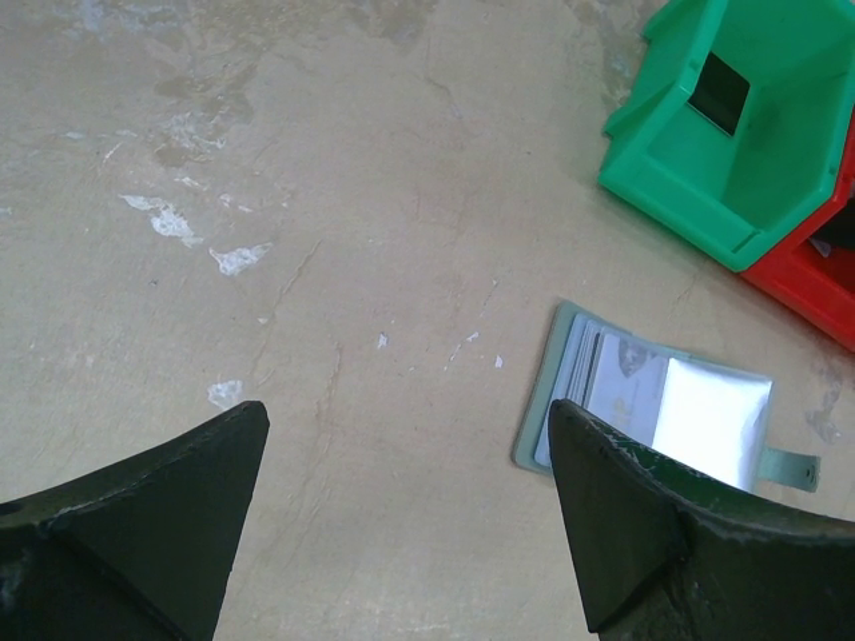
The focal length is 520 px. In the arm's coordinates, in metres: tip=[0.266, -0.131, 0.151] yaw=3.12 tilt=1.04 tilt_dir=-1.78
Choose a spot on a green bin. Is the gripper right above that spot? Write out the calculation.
Green bin: pixel (728, 132)
Spot straight below the gripper: (336, 414)
Error right in the image ≈ 0.285 m
Error up in the image ≈ 0.210 m
Image right, in the arm's axes = (cos(yaw), sin(yaw)) = (cos(3.12), sin(3.12)) = (-1.000, 0.022)
Image up, in the arm's axes = (-sin(yaw), cos(yaw)) = (-0.022, -1.000)
Move = error right · image right + error up · image up = 0.285 · (-1.000, 0.022) + 0.210 · (-0.022, -1.000) = (-0.290, -0.204) m
New position = tip + move = (0.266, -0.131) + (-0.290, -0.204) = (-0.024, -0.335) m
Length of the move = √((-0.290)² + (-0.204)²) = 0.355 m
Lined up (within 0.02 m)? 0.355 ≥ 0.02, so no
